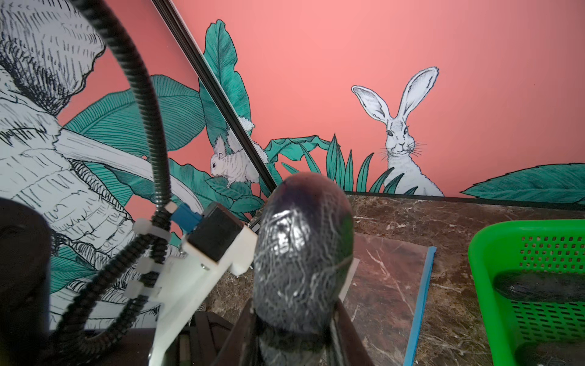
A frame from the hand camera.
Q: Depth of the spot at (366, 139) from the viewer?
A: 542 mm
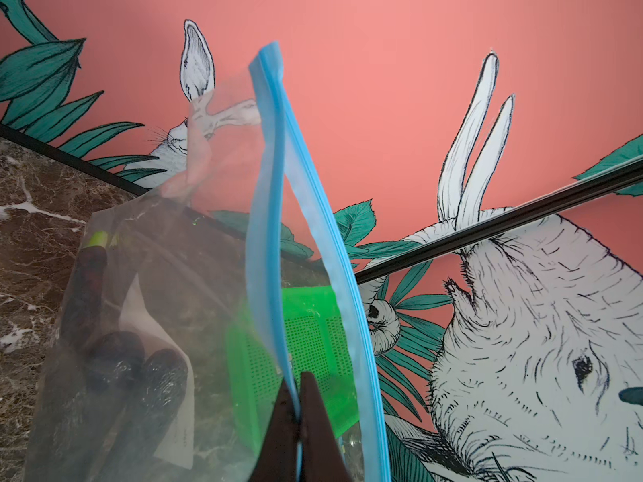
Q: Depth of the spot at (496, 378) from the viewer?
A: 658 mm
